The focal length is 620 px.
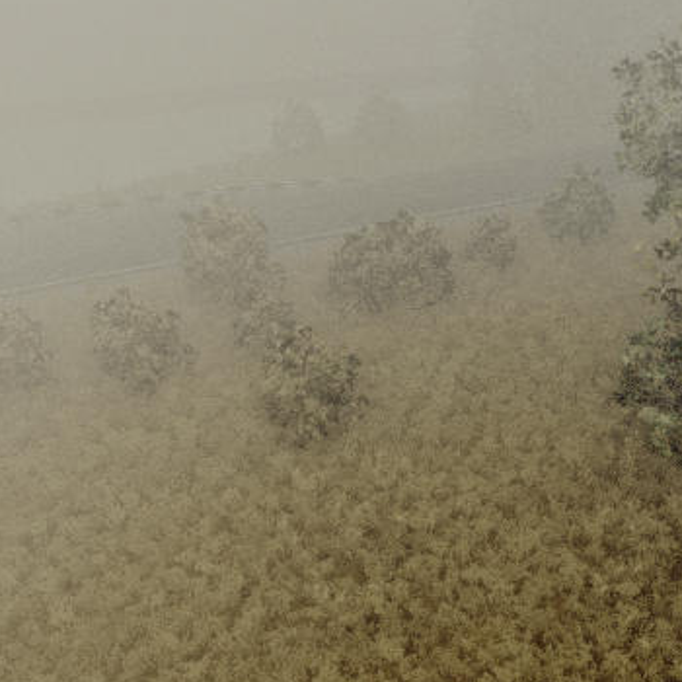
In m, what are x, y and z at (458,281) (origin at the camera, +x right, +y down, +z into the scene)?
(4.73, -2.25, 24.59)

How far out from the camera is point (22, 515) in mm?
16300

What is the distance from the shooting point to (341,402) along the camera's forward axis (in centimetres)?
1705

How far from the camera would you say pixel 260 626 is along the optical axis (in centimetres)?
1199

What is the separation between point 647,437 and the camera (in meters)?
14.9

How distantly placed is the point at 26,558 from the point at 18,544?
0.35 metres

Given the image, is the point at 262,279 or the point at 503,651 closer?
the point at 503,651

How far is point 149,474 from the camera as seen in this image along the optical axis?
639 inches

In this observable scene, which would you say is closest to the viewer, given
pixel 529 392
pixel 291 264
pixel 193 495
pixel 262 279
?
pixel 193 495

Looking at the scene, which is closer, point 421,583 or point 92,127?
point 421,583

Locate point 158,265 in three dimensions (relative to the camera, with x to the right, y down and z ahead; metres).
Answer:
(-7.36, -2.90, 29.04)

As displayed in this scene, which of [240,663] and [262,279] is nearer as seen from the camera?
[240,663]

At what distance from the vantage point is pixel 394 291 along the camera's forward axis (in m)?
23.7

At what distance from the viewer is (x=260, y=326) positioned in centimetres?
2089

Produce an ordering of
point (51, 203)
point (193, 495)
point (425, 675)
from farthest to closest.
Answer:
point (51, 203)
point (193, 495)
point (425, 675)

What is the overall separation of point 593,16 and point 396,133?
14778 millimetres

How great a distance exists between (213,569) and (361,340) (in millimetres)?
10052

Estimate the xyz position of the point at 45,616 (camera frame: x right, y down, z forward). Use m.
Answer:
(-6.02, 5.80, 13.50)

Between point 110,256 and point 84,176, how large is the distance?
58.1 ft
